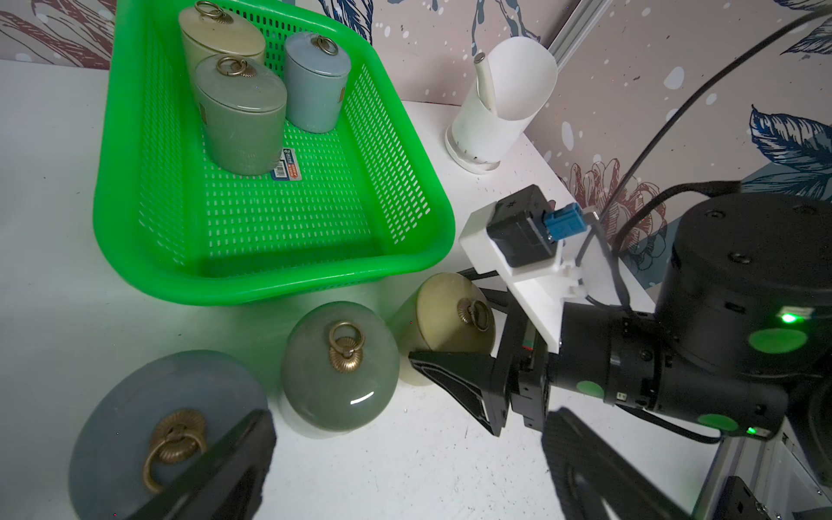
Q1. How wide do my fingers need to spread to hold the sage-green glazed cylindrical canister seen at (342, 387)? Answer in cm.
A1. 7.6 cm, roughly.

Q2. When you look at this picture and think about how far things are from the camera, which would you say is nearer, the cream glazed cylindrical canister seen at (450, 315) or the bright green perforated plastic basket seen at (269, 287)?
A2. The nearer one is the bright green perforated plastic basket.

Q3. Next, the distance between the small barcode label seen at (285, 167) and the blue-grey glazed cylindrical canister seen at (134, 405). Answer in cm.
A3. Just about 28.0 cm.

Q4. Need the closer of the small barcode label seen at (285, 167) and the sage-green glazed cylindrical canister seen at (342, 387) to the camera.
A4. The sage-green glazed cylindrical canister is in front.

